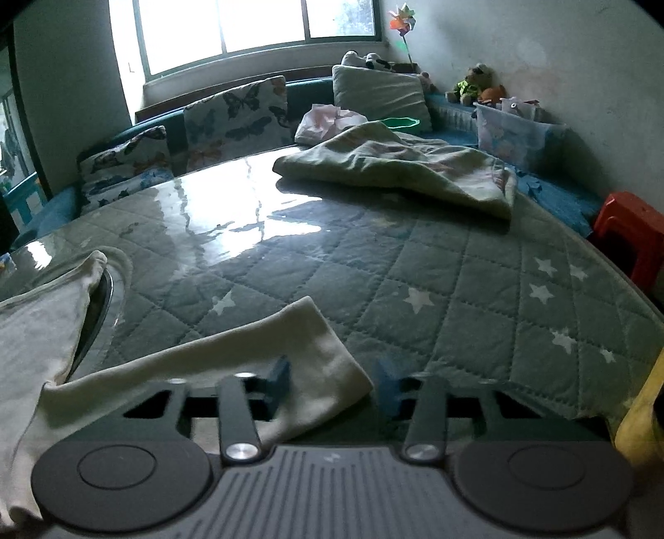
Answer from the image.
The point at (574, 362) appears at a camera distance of 15 cm.
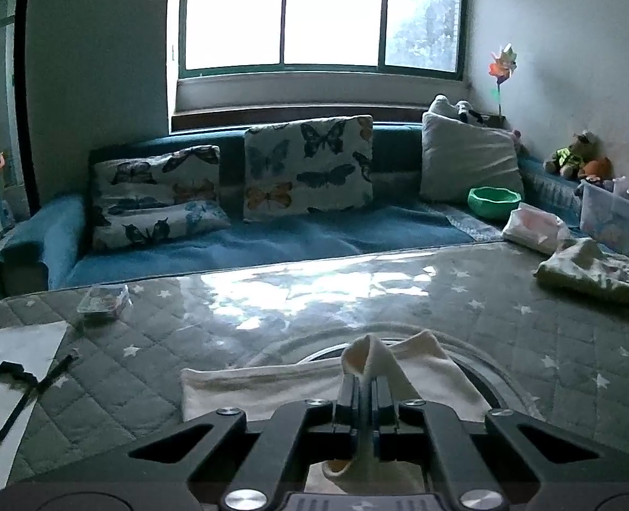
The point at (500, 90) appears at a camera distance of 235 cm.
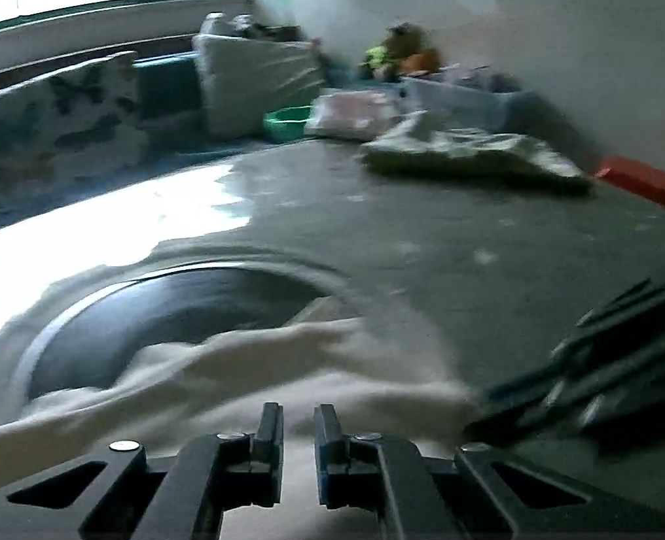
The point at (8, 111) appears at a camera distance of 137 cm.
